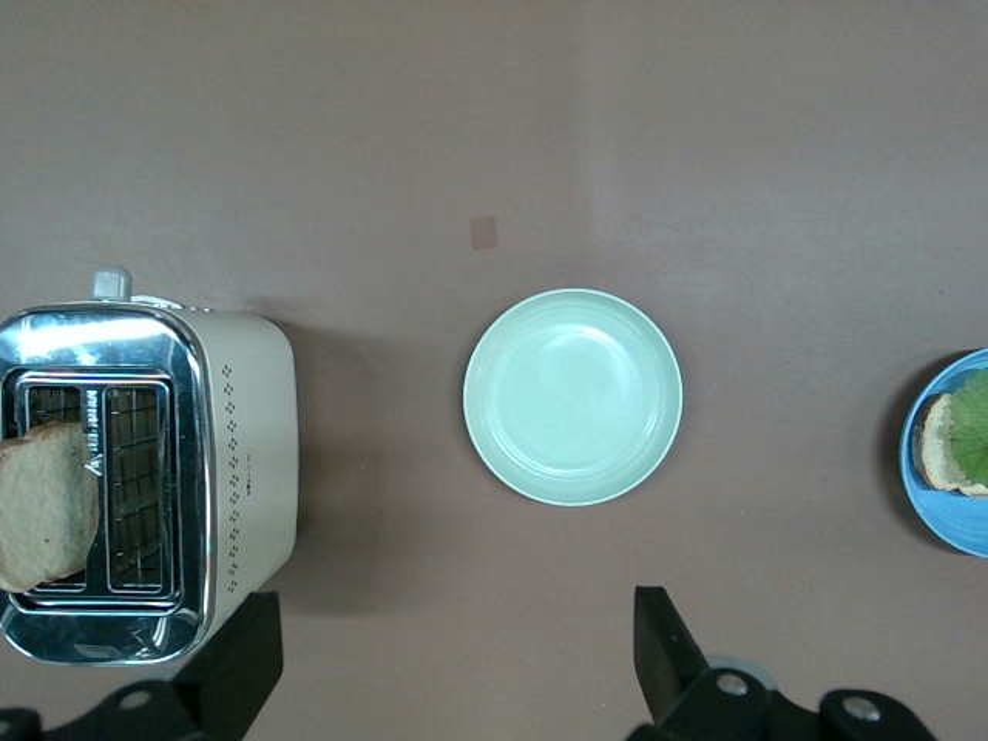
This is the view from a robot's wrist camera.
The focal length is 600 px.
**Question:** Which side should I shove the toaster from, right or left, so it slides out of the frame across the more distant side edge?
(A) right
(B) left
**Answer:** (B) left

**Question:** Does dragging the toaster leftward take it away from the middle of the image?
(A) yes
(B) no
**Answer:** (A) yes

